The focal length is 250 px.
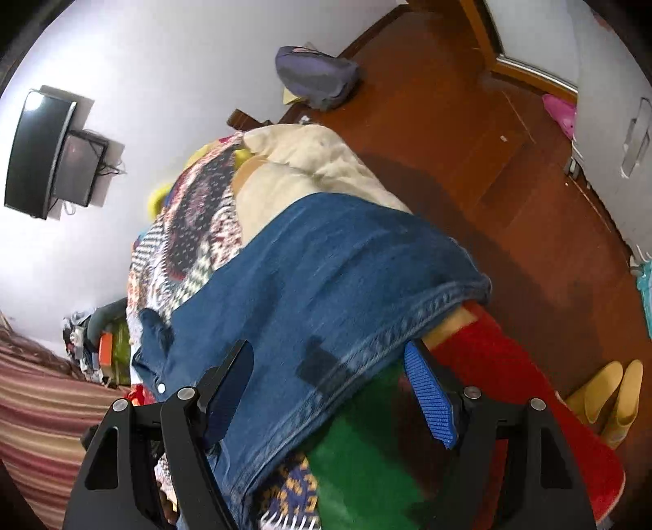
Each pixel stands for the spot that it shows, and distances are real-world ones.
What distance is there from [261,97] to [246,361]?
155.8cm

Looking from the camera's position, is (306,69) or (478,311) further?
(306,69)

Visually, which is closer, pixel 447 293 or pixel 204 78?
pixel 447 293

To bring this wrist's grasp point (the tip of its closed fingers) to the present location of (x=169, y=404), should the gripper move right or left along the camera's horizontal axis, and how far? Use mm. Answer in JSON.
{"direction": "left", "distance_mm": 52}

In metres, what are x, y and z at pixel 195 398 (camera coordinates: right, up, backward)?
(-0.044, -0.041, -0.067)

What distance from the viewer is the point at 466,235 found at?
2.094 feet

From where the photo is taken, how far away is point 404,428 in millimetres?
112

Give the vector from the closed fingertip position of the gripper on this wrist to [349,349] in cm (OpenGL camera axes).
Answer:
(1.0, -0.2, 0.5)

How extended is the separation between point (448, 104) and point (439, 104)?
3.8cm

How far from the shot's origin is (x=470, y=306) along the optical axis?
135 millimetres

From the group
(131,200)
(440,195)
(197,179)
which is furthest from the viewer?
(131,200)

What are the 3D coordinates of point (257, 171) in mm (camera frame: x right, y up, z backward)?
(-85, 124, -276)

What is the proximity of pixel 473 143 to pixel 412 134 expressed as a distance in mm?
249

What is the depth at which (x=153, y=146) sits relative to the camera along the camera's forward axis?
3.348 ft

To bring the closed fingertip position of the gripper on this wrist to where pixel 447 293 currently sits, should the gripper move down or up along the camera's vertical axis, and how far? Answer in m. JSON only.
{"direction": "up", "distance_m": 0.026}

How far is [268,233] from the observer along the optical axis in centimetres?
19.9

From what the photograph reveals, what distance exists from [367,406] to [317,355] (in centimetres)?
4.0

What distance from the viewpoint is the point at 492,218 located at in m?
0.592

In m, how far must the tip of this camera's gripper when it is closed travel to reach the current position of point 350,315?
0.019

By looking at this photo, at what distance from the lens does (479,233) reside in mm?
612

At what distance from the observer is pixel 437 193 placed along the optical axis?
71.6 centimetres

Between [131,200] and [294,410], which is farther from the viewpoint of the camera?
[131,200]

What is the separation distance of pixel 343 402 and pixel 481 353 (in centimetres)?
8.0

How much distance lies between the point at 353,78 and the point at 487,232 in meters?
1.021

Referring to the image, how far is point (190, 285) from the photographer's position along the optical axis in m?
0.362

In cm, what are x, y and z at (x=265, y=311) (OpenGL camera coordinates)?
(-4.6, -2.7, -17.7)

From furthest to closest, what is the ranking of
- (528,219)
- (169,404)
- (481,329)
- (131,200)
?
(131,200)
(528,219)
(481,329)
(169,404)
